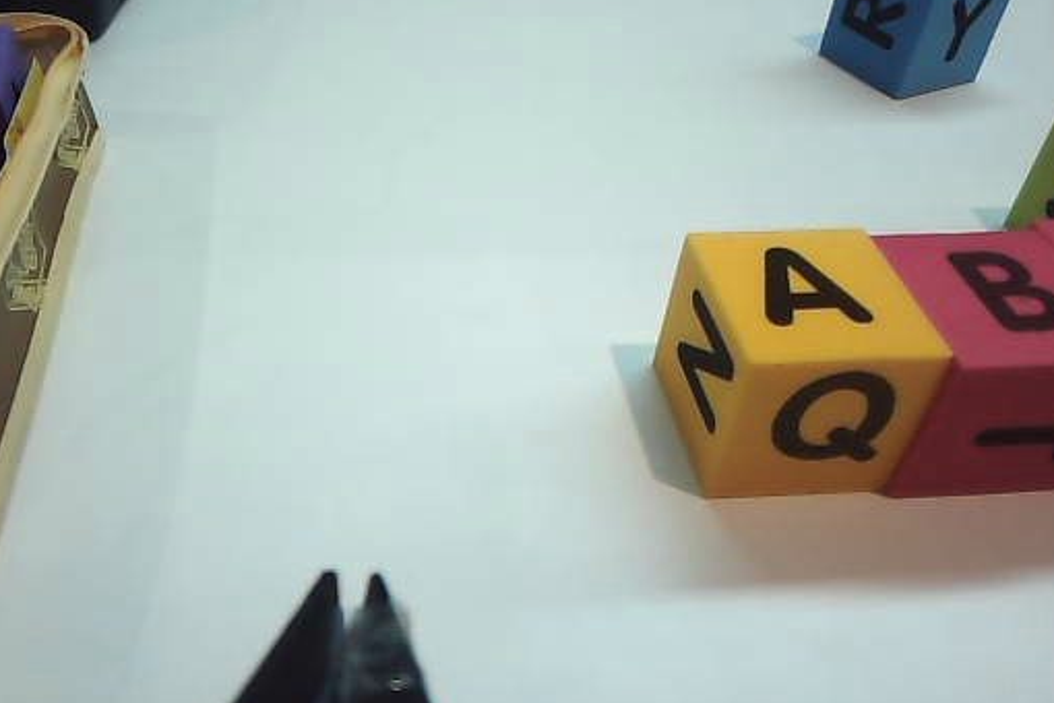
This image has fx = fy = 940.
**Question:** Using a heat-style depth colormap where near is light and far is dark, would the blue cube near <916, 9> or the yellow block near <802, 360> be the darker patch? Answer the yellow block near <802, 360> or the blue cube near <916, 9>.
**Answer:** The blue cube

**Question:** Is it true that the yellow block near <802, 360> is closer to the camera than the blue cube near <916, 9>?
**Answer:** Yes

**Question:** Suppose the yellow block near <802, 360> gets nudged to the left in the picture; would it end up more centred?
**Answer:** Yes

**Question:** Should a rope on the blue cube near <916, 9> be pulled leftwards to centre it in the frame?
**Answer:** Yes

